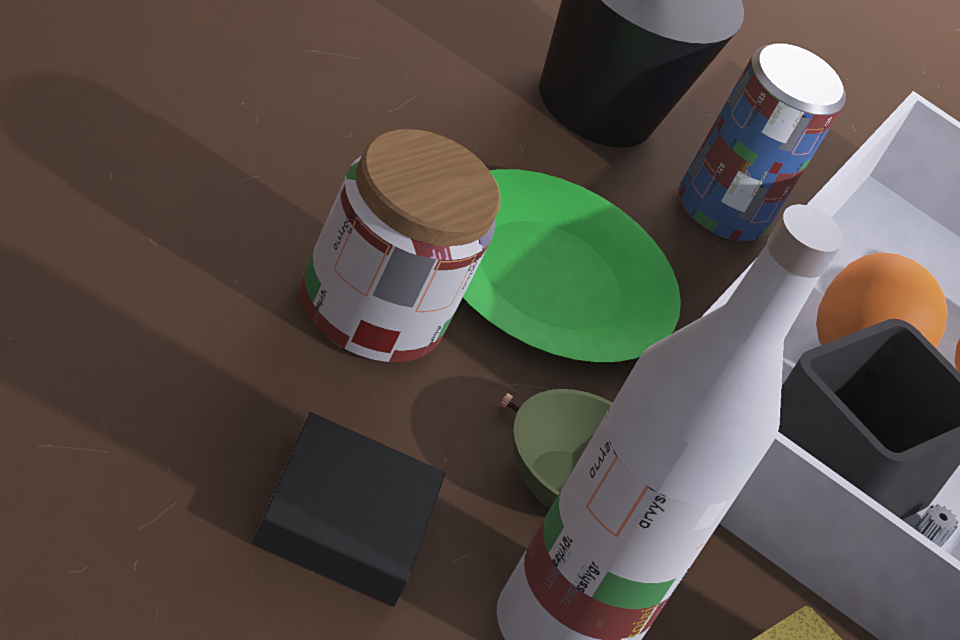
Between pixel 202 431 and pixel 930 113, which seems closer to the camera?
pixel 202 431

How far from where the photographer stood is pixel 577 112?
61.51 inches

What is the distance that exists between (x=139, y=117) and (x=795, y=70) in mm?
414

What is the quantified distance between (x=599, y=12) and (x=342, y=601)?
0.47 meters

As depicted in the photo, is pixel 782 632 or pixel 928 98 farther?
pixel 928 98

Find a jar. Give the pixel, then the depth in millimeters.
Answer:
[400,245], 1285 millimeters

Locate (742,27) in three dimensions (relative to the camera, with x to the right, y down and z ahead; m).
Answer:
(0.195, -0.217, 1.746)

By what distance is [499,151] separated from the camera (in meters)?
1.53

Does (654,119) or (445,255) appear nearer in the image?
(445,255)

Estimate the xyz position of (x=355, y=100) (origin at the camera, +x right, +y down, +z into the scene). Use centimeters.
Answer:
(-8.0, -14.1, 151.4)

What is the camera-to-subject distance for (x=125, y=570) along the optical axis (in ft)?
3.86

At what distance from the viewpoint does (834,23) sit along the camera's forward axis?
5.900 feet

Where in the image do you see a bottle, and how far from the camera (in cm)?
[668,455], 111.7 cm

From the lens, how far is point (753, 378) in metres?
1.10

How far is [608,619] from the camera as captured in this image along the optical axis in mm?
1193

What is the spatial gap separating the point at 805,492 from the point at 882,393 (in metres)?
0.15

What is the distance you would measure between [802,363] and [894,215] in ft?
1.04

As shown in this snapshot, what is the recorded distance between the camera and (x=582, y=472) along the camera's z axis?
116.9 cm

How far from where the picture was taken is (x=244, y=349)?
1317 mm
